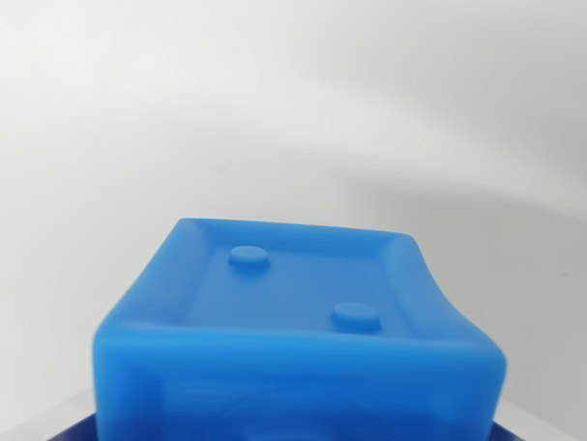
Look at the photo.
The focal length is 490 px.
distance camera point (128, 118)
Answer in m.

The depth is 0.188 m.

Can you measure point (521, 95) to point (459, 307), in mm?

Close to 88 mm.

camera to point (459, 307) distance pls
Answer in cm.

Looks like 20.8 cm.

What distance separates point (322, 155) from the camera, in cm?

Depth: 19.1 cm.

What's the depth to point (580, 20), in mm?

Maybe 177 mm.

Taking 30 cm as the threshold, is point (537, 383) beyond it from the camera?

nope

